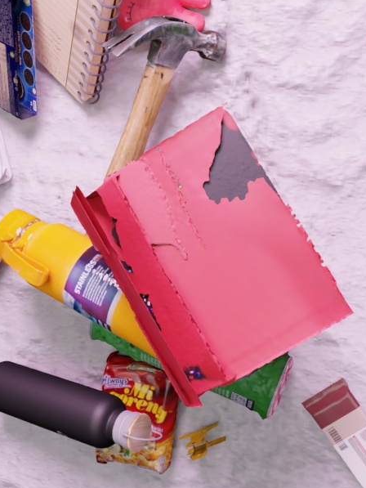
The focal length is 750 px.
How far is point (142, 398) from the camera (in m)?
0.857
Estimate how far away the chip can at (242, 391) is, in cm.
82.7
